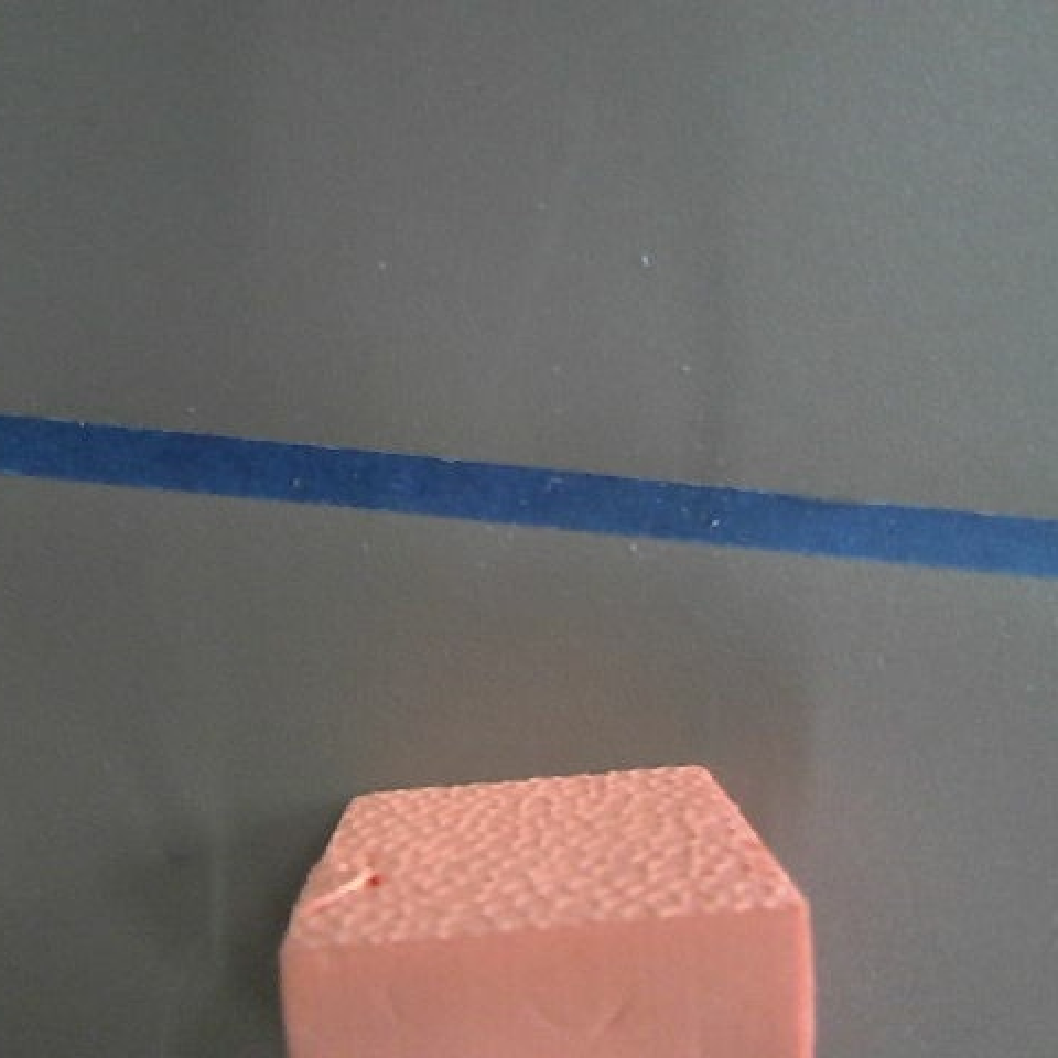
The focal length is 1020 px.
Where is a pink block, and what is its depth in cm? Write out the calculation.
Position in the image: (574, 915)
Edge pixels: (294, 912), (807, 912)
Size in pixels = 807 - 294 = 513 px
Real size: about 6.0 cm
Depth = focal length * real size / size in pixels = 1020 * 6.0 / 513 = 11.9 cm
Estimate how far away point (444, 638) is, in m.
0.172
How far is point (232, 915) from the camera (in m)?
0.173
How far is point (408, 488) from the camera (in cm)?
17.1
